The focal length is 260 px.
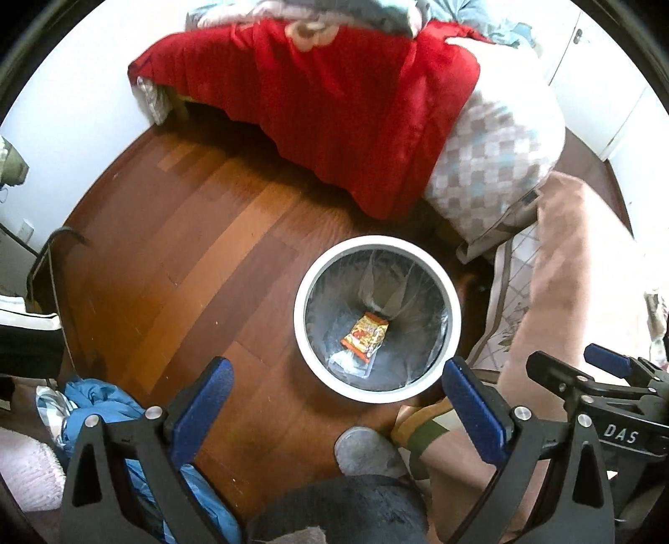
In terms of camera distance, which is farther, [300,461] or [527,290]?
[300,461]

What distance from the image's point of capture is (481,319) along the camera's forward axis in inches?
25.09

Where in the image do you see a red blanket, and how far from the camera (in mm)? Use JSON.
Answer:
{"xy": [335, 92], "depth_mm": 426}

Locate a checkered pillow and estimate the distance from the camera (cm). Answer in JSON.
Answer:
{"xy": [494, 159], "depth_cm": 36.2}

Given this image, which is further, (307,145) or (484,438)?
(307,145)

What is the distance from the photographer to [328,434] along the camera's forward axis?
525mm

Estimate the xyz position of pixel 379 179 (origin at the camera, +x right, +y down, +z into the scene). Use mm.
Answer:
(97, -237, 546)

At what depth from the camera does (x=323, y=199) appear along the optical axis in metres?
0.76

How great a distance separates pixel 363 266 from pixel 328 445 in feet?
1.37

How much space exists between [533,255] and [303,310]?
0.43 m

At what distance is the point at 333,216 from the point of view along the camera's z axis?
2.410 ft

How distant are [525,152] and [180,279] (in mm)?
882

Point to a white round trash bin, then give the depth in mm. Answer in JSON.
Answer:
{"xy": [303, 335], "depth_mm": 337}

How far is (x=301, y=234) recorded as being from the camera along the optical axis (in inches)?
27.91

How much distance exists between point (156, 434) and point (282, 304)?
0.59m

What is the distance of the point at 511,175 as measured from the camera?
35.4 cm

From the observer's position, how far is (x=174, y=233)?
70.6cm

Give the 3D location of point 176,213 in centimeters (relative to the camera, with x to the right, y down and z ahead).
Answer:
(-55.0, -24.1, 73.5)

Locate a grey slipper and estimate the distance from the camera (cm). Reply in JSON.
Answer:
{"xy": [364, 450], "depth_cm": 45.8}

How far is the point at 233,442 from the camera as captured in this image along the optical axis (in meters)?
0.51
